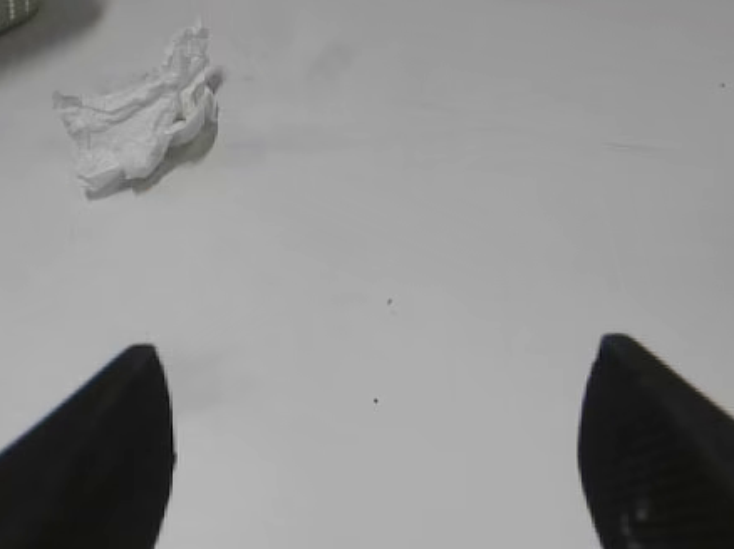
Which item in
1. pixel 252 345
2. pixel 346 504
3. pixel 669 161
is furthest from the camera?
pixel 669 161

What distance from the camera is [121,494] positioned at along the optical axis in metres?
0.10

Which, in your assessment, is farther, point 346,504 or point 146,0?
point 146,0

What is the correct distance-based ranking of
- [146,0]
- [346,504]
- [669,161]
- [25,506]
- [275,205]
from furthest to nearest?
[146,0] → [669,161] → [275,205] → [346,504] → [25,506]

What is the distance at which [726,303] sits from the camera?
402mm

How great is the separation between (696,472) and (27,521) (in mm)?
66

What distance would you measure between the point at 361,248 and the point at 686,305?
16.2 centimetres

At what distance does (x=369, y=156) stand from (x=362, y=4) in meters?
0.14

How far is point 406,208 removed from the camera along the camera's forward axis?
1.408 ft

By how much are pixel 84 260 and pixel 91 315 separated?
0.03 m

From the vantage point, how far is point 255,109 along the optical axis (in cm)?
46.8

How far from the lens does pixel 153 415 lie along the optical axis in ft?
0.37

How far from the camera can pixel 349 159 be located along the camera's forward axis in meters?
0.45

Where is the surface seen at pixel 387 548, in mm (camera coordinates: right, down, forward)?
(8, 105, 323)

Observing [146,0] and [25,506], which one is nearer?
[25,506]

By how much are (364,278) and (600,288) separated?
0.383 feet

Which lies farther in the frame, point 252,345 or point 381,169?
point 381,169

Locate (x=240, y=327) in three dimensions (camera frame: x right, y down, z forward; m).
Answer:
(-0.058, 0.024, 0.380)

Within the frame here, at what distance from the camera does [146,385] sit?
0.355ft

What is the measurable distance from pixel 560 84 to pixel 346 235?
0.18m

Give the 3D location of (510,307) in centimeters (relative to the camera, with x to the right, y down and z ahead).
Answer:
(6.9, 1.6, 39.4)

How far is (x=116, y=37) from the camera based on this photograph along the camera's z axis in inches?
19.70

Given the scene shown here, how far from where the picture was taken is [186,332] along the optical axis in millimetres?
377
